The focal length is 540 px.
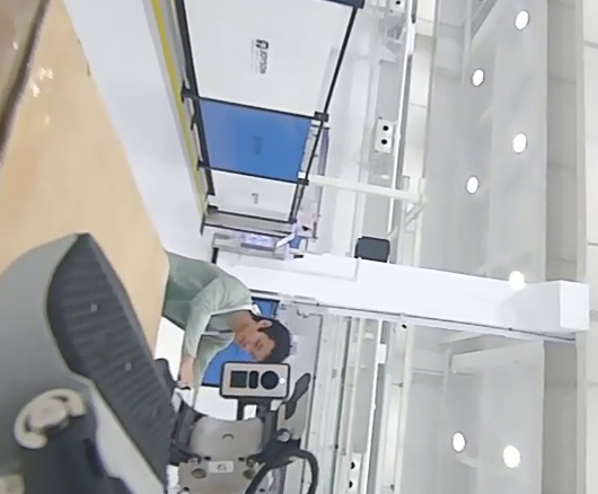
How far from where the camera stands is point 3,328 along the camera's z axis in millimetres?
87

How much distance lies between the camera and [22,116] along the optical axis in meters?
0.175

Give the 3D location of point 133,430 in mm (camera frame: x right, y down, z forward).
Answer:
(-27, 30, 92)

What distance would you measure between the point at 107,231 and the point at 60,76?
0.342ft

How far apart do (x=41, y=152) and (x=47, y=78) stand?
2.5 cm

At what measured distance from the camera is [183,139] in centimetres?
455.7

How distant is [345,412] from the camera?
6.956 m

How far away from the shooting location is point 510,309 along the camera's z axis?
5590 millimetres

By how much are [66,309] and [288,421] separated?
36.2 centimetres

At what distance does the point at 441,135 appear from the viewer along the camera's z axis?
7.457 metres

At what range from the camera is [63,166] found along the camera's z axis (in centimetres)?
21.3

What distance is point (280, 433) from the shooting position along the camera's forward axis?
43.0cm

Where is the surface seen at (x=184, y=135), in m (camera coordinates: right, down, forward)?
(-0.927, -0.917, 4.589)

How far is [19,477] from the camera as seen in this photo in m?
0.078

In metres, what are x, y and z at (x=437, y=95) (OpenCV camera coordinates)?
(1.971, -2.172, 7.518)

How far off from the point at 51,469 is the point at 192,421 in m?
0.388
